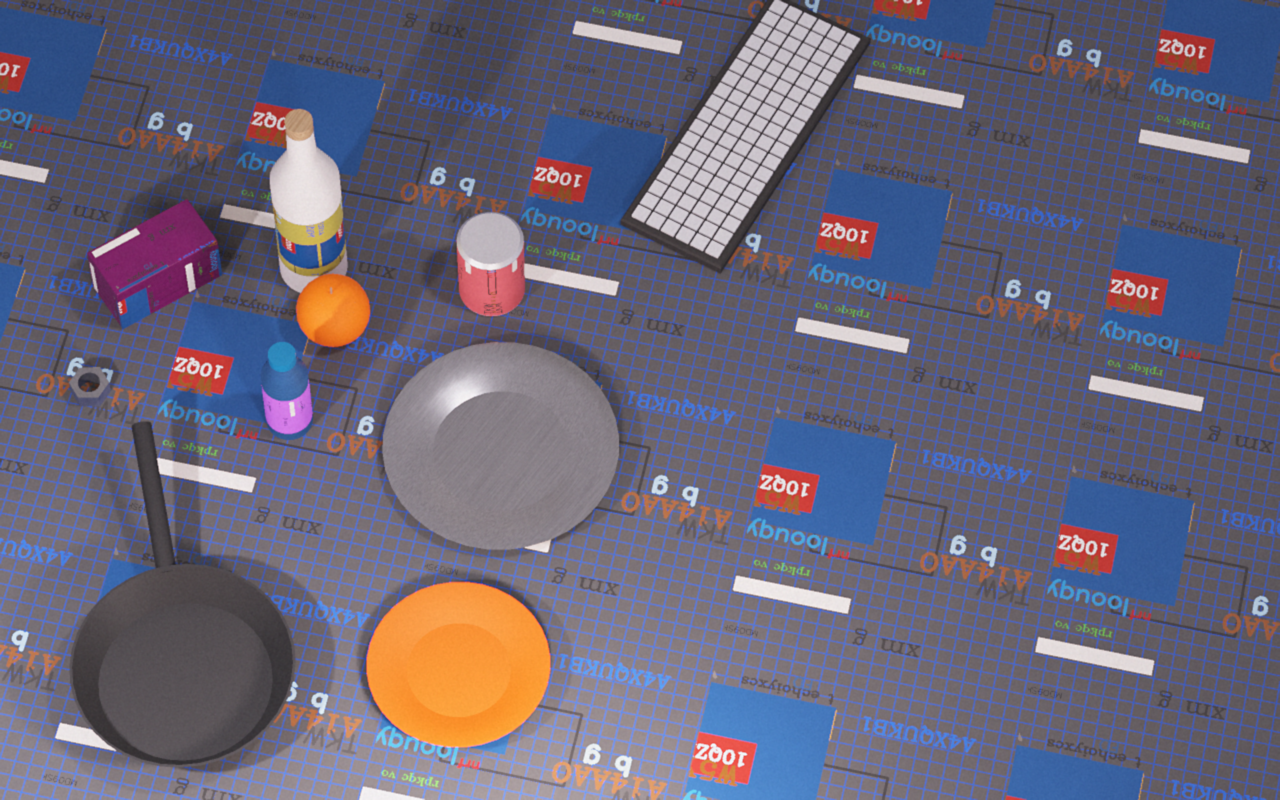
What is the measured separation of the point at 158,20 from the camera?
5305 mm

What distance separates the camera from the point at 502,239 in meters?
5.035

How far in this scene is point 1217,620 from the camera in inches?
194.35

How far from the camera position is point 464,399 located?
505.7 centimetres

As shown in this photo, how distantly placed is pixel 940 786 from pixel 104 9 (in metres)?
1.362

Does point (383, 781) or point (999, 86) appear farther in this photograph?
point (999, 86)

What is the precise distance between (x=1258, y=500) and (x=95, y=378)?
1.289m

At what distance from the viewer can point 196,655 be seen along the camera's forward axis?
4901mm

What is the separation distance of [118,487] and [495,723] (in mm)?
508

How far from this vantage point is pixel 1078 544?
498.0 cm

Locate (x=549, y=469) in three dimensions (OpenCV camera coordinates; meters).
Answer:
(-0.099, 0.076, 5.015)

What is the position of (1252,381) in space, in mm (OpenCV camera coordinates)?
(681, -21, 5082)

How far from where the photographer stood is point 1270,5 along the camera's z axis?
17.481ft

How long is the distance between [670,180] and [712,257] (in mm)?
110

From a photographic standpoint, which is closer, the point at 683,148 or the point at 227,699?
the point at 227,699

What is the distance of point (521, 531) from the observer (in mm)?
4967
